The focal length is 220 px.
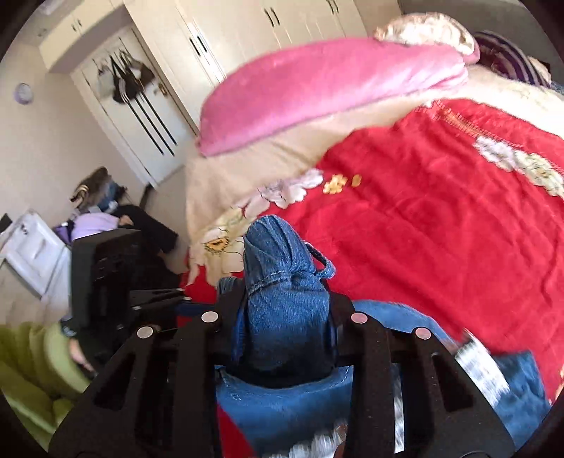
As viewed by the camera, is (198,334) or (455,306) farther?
(455,306)

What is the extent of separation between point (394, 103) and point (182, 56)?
196.9 centimetres

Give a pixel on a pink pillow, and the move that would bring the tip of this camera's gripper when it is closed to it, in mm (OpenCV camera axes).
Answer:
(317, 88), offset (97, -409, 376)

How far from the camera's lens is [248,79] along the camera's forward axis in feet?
1.936

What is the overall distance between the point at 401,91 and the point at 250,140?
0.486m

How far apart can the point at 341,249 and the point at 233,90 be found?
25.40 inches

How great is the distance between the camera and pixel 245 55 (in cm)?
160.9

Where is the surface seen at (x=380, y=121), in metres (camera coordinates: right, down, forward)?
(0.232, -0.243, 0.431)

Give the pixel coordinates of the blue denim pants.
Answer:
(282,282)

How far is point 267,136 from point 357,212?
0.413 metres

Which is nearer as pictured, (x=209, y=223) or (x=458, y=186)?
(x=458, y=186)

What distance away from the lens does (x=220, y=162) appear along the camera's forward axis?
1.850ft

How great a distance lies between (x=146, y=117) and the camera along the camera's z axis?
6.188 feet

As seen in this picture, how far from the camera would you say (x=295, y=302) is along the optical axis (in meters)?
0.089

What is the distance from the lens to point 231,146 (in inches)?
23.58

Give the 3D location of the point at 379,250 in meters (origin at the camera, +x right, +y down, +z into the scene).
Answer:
(0.102, 0.027, 0.210)

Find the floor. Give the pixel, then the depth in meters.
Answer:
[166,203], 1.846 meters

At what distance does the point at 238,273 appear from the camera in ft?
0.881

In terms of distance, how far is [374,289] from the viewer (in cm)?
18.5

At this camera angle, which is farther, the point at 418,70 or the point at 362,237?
the point at 418,70
